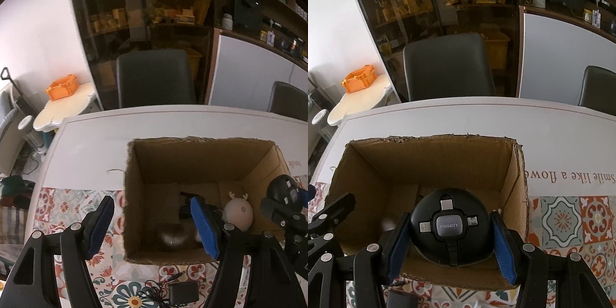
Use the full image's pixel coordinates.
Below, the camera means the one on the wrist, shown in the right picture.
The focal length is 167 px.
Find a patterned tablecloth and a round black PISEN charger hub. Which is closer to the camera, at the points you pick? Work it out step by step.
Patterned tablecloth: pixel (583, 230), depth ≈ 22.9 cm
Round black PISEN charger hub: pixel (450, 228), depth ≈ 9.6 cm
Compare the depths: 9.6 < 22.9
Closer to the camera: round black PISEN charger hub
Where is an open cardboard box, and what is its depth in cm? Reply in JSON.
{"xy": [516, 176], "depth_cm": 17.0}
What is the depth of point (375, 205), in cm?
28.3
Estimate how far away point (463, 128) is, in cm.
39.4
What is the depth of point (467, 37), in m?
0.536
